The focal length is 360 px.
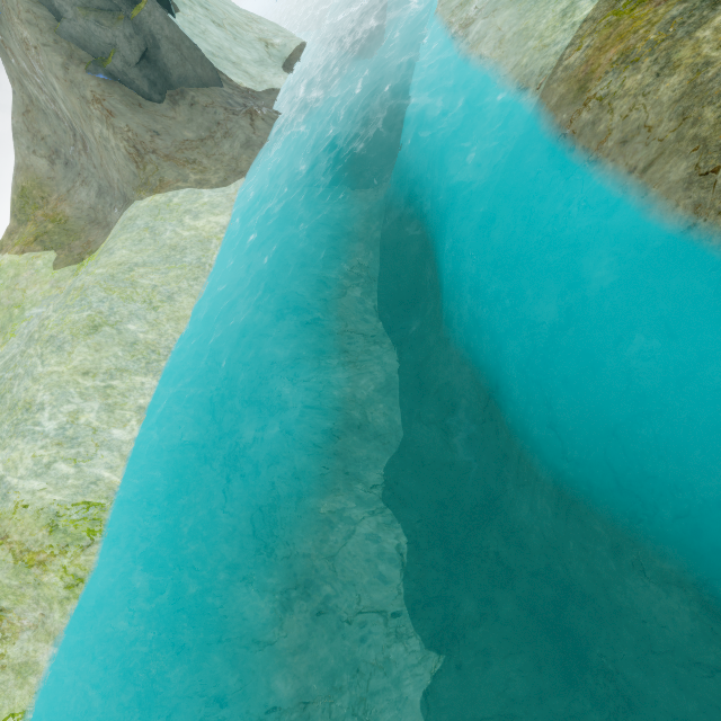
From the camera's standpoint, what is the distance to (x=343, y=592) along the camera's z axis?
11.9m

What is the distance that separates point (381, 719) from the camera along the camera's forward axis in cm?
951

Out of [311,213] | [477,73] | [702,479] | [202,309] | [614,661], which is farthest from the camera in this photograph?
[311,213]

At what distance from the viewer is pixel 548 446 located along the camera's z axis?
8375 mm

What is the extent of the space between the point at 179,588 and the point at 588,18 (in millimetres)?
19190

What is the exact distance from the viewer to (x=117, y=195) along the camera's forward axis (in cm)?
2450

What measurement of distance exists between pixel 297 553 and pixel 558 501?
27.6 feet

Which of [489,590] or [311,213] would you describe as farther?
[311,213]

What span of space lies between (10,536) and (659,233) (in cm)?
1923

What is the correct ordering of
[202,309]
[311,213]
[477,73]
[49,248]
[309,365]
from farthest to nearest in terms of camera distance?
[49,248] > [311,213] > [202,309] > [309,365] > [477,73]

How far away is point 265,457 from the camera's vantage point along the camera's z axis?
42.6ft

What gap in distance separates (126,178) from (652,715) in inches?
1308

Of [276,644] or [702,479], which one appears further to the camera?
[276,644]

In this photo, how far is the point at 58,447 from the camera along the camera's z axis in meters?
13.4

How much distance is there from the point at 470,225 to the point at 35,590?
17435 mm

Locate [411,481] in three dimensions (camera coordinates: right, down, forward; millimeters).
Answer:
(2027, 4790, 14258)

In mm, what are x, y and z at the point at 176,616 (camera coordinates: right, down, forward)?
(-5756, 8009, 11266)

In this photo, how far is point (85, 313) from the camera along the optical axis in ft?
53.1

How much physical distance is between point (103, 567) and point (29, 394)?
773cm

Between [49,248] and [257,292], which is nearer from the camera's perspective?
[257,292]

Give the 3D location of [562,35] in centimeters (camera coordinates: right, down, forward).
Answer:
(494, -795, 881)

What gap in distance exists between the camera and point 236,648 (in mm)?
11086

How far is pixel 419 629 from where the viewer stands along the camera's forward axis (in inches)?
453
